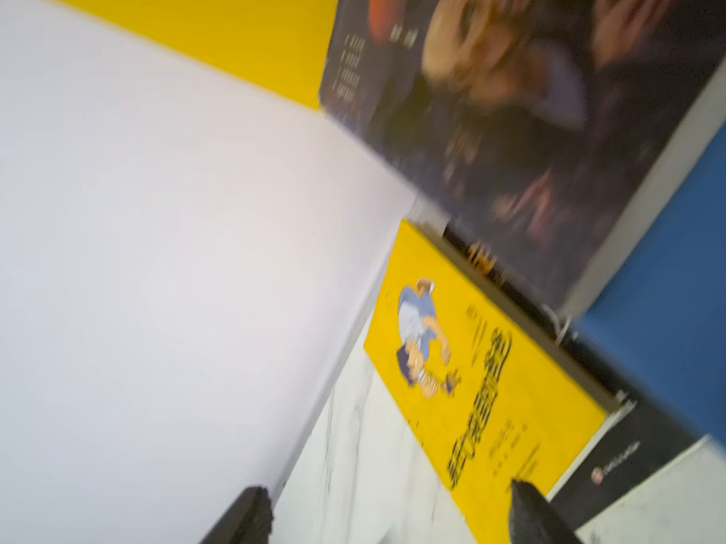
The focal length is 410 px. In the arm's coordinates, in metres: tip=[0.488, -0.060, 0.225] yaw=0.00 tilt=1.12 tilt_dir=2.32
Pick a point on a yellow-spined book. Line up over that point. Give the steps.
Yellow-spined book: at (504, 418)
Where the gripper would land: (687, 441)
Gap right in the picture ≈ -0.098 m
Gap up in the picture ≈ 0.005 m
Picture right, in the arm's axes = (cos(yaw), sin(yaw)) = (cos(0.00), sin(0.00)) = (1.000, 0.000)
Picture up, in the arm's axes = (-sin(yaw), cos(yaw)) = (0.000, 1.000)
Move = gap right × picture right + gap up × picture up = -0.098 × (1.000, 0.000) + 0.005 × (0.000, 1.000) = (-0.098, 0.005) m
Target = tip + move = (0.488, -0.060) + (-0.098, 0.005) = (0.390, -0.055) m
Length of the move = √((-0.098)² + 0.005²) = 0.098 m
Lined up already (within 0.02 m)? 0.098 ≥ 0.02, so no
